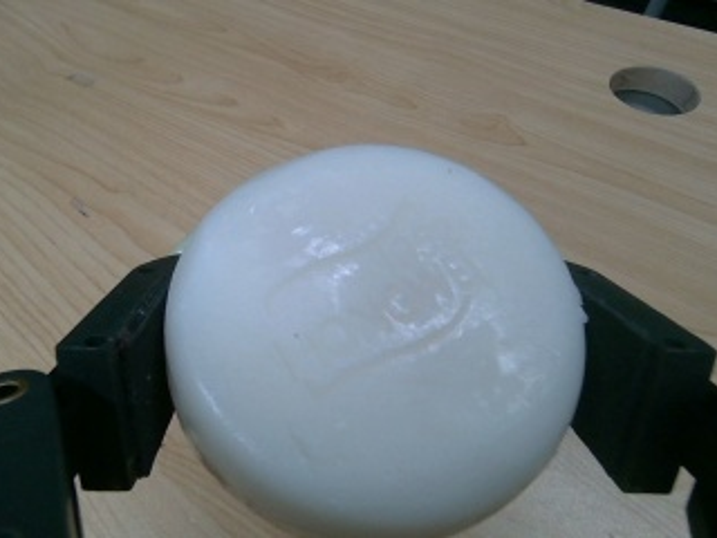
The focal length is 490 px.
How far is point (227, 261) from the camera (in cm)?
7.5
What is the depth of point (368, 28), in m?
0.35
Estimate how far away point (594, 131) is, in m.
0.28
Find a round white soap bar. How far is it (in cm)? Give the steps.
Location: (375, 319)
Endpoints: (166, 340), (583, 340)
Span in the image = 583 − 166 = 417 px
Actual span ≈ 6.2 cm
Distance = focal length × actual span ÷ span in the image = 490 × 6.2 ÷ 417 = 7.3 cm
